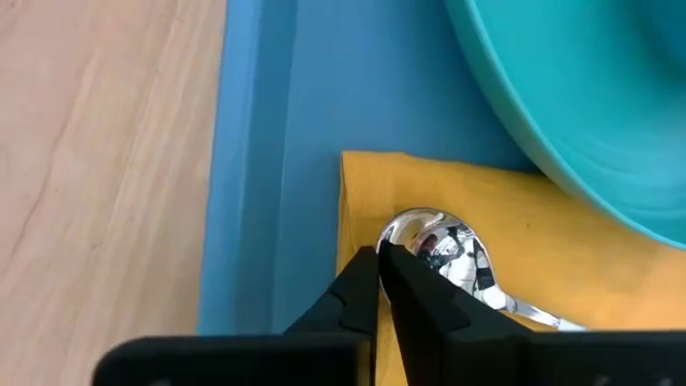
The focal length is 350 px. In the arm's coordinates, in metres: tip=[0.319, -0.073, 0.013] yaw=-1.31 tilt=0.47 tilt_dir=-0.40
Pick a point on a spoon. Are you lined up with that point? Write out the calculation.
Spoon: pixel (450, 252)
Spot straight below the gripper: (366, 252)
Offset right in the picture ≈ 0.024 m
Offset up in the picture ≈ 0.001 m
Picture right, in the arm's axes = (cos(yaw), sin(yaw)) = (cos(-1.31), sin(-1.31)) = (0.258, -0.966)
Picture up, in the arm's axes = (-sin(yaw), cos(yaw)) = (0.966, 0.258)
Move = offset right × picture right + offset up × picture up = 0.024 × (0.258, -0.966) + 0.001 × (0.966, 0.258) = (0.007, -0.023) m
New position = tip + move = (0.319, -0.073) + (0.007, -0.023) = (0.326, -0.096) m
Length of the move = √(0.007² + (-0.023)²) = 0.024 m
Lined up (within 0.02 m)? 0.024 ≥ 0.02, so no
